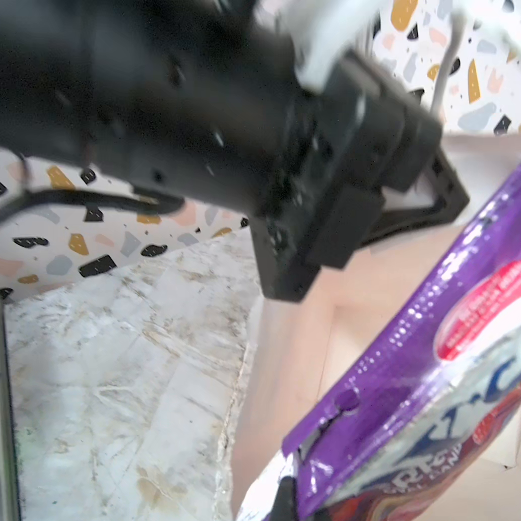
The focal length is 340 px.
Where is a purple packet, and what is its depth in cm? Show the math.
Location: (429, 395)
Endpoints: (361, 354), (479, 455)
Span in the image = sqrt((479 - 361)**2 + (455 - 354)**2) = 155 px
Physical span ~ 3.8 cm
Distance = focal length * physical span / span in the image = 340 * 3.8 / 155 = 8.3 cm
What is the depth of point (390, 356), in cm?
8.0
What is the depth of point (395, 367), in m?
0.080
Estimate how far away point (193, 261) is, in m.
0.585
